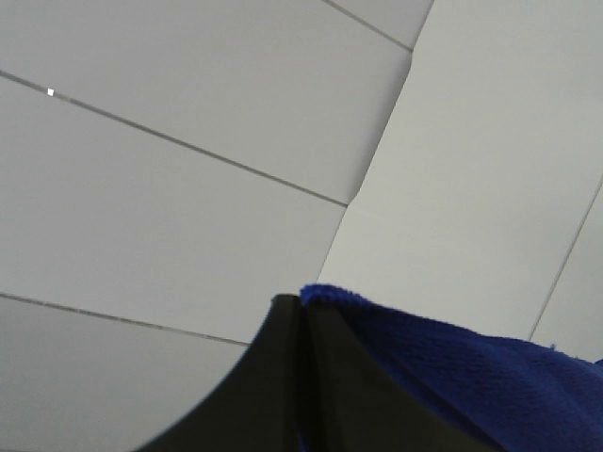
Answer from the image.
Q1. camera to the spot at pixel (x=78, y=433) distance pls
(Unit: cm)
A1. 84 cm, roughly.

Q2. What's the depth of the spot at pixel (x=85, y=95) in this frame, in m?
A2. It's 0.77 m away.

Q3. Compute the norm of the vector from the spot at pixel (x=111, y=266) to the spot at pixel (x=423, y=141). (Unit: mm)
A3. The distance is about 629 mm.

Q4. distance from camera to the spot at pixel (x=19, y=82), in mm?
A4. Roughly 737 mm.

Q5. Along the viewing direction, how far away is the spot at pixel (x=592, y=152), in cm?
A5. 62 cm or so.

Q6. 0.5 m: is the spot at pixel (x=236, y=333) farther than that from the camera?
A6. yes

